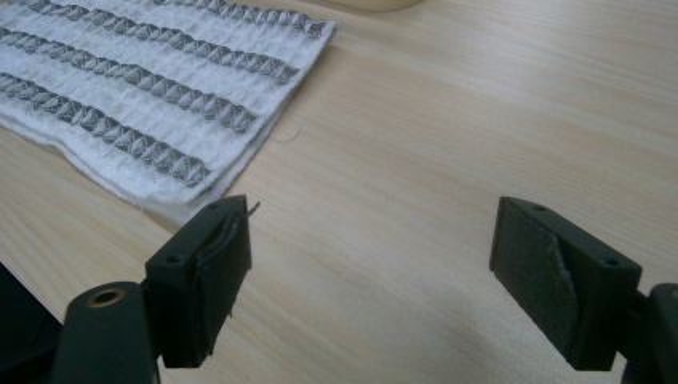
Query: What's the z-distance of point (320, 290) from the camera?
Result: 5.2in
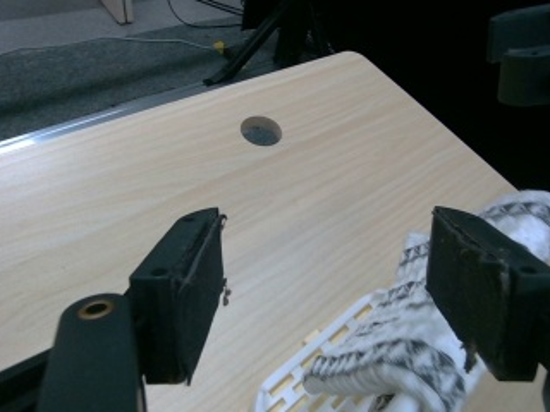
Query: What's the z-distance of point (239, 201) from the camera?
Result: 14.9in
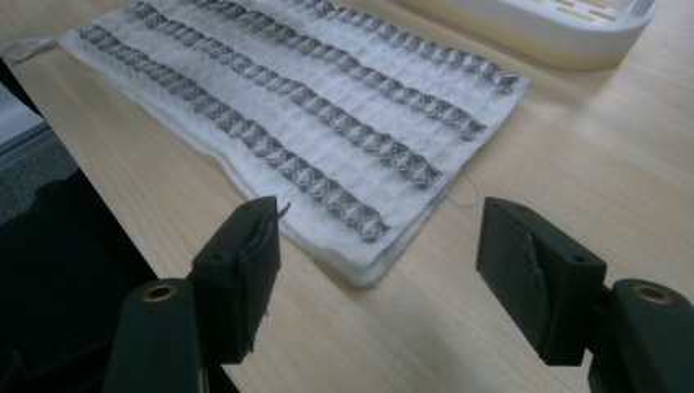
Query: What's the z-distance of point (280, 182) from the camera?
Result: 6.7in
